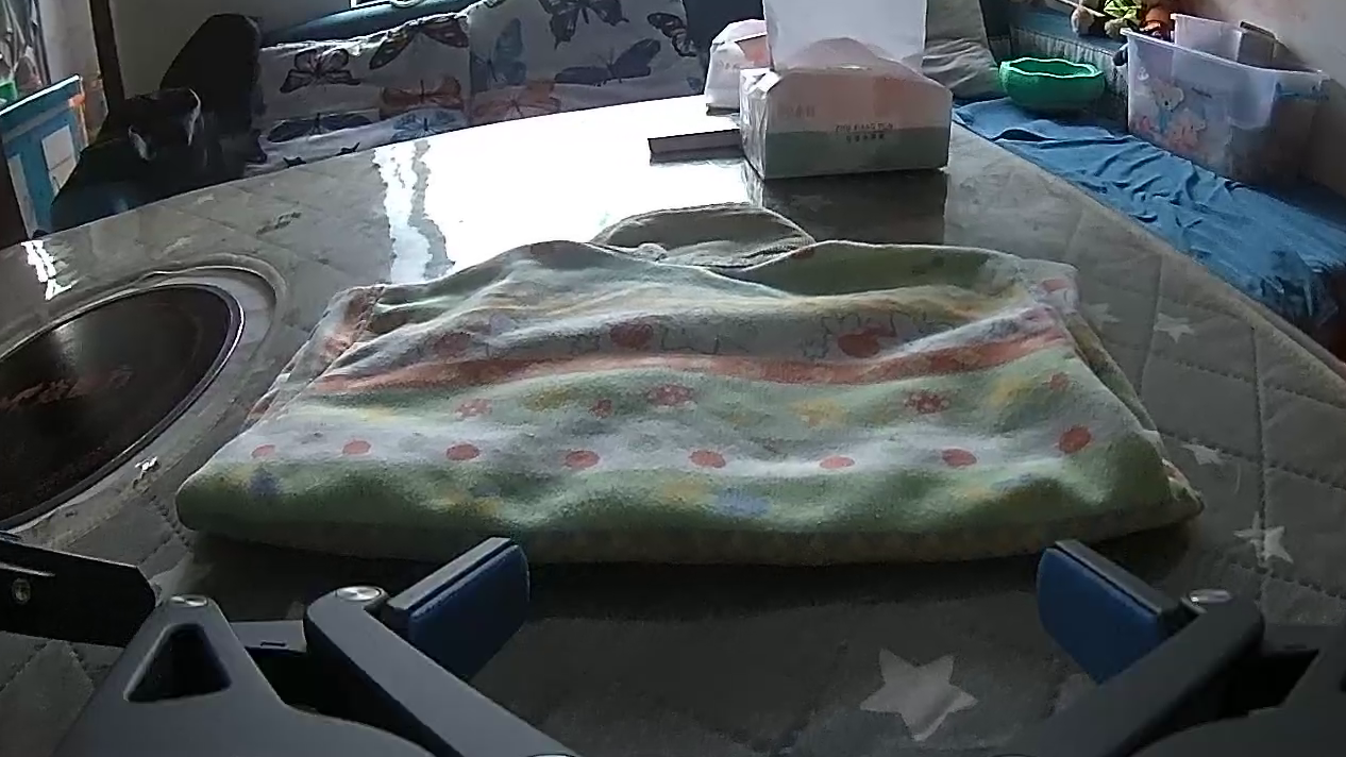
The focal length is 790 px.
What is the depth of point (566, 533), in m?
0.196
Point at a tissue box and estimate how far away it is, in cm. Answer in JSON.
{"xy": [803, 120], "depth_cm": 45.9}
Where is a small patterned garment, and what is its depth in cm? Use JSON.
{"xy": [768, 393], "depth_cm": 24.7}
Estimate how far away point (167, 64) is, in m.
1.649
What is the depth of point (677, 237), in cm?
36.1
